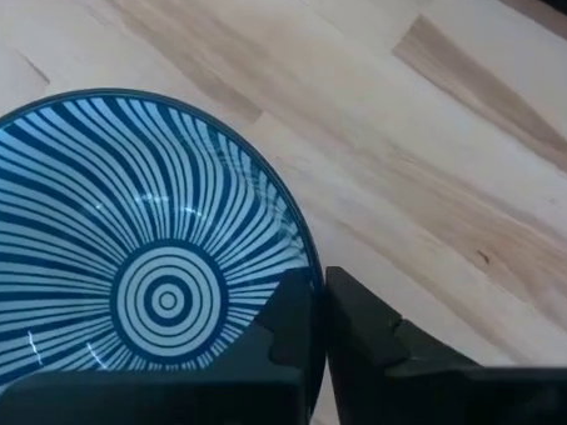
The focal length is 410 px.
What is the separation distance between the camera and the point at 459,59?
5.83 inches

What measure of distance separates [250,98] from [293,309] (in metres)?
0.102

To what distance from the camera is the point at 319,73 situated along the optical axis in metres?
0.154

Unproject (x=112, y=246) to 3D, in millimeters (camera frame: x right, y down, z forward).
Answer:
(-59, 12, 137)

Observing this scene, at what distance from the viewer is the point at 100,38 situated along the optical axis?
0.556 feet

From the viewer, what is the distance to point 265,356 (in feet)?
0.197

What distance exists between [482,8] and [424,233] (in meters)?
0.087

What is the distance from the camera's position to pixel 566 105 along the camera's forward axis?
0.141m

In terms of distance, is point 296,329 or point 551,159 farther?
point 551,159

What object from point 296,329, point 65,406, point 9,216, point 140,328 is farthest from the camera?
point 140,328

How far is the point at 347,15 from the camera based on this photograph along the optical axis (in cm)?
15.6

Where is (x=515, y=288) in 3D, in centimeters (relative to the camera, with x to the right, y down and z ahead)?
(7.7, 2.5, 13.5)

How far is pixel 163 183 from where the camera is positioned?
0.431 ft

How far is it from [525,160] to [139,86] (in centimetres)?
14.8

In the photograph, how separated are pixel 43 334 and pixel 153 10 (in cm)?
13.2

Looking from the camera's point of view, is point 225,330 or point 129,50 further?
point 129,50

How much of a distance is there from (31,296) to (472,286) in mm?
144

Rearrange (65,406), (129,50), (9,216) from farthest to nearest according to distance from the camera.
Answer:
(129,50) → (9,216) → (65,406)

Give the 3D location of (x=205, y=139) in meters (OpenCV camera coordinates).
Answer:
(-0.023, -0.022, 0.120)

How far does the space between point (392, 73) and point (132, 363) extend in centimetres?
14.0

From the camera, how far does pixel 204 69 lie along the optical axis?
0.528 feet

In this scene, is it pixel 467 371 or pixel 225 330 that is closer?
pixel 467 371

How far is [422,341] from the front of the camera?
0.065m
